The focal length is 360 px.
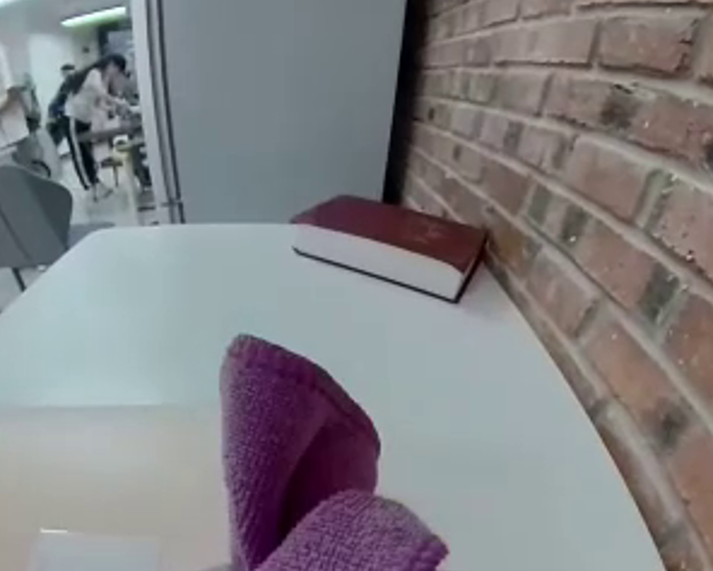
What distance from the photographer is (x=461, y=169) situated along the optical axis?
25.63 inches

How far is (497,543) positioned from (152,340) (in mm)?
323

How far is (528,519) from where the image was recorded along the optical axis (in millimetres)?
193

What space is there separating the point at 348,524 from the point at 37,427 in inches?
7.31

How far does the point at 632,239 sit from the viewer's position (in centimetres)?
27.6

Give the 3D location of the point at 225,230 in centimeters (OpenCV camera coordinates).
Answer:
(-19.8, -9.0, 54.9)

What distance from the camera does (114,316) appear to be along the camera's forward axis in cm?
33.3

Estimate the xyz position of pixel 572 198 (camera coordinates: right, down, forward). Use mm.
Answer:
(219, -96, 359)

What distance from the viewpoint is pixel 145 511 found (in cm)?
11.6

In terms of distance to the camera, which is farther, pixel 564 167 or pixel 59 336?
pixel 564 167

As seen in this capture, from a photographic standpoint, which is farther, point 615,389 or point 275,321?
point 275,321

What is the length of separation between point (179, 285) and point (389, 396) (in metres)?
0.272

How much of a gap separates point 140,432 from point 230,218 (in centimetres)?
83.5

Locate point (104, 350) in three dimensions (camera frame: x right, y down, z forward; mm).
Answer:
(-230, 50, 286)

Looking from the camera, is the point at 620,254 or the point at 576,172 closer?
the point at 620,254

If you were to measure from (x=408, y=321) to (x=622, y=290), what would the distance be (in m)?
0.199

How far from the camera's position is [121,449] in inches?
5.52

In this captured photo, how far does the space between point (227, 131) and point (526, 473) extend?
880 mm

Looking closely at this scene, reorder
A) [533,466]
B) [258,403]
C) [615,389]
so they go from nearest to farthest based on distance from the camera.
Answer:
[258,403] → [533,466] → [615,389]

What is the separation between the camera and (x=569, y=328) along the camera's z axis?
34.2 centimetres

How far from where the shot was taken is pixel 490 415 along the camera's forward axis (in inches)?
10.70

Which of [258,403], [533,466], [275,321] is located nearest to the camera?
[258,403]

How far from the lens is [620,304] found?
281 mm
